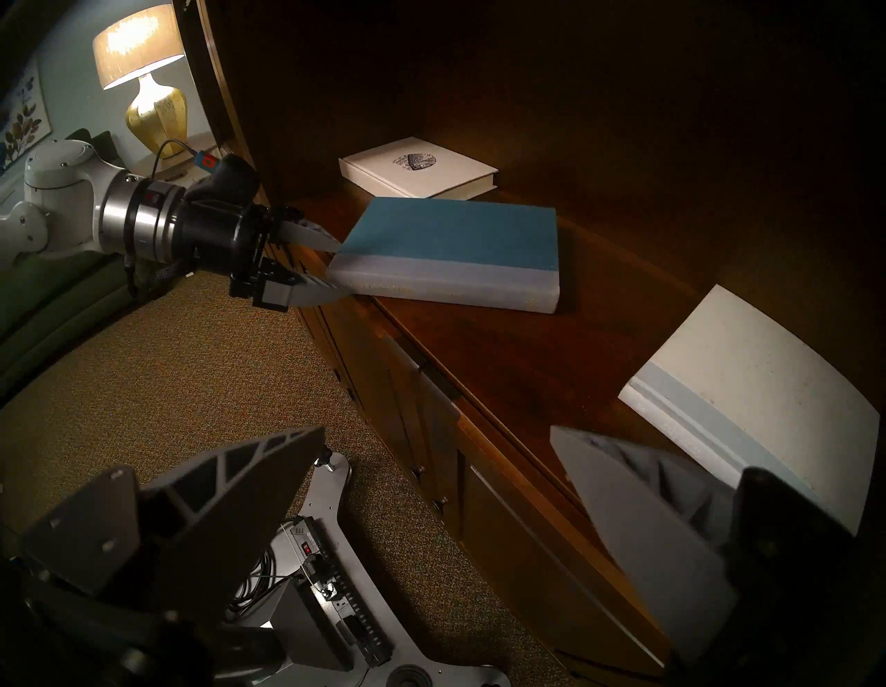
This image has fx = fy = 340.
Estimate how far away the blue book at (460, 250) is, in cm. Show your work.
Real size ~ 23.8 cm
Endpoints: (345, 239), (558, 261)
Size in pixels = sqrt((558 - 345)**2 + (261 - 239)**2) = 214 px
Distance from the camera = focal length * real size / size in pixels = 340 * 23.8 / 214 = 37.8 cm
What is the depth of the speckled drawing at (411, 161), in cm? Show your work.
Real size ~ 7.0 cm
Endpoints: (393, 163), (436, 160)
Size in pixels = sqrt((436 - 393)**2 + (163 - 160)**2) = 43 px
Distance from the camera = focal length * real size / size in pixels = 340 * 7.0 / 43 = 55.3 cm
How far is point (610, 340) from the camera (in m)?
0.31
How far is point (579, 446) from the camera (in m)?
0.09
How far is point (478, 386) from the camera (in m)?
0.29
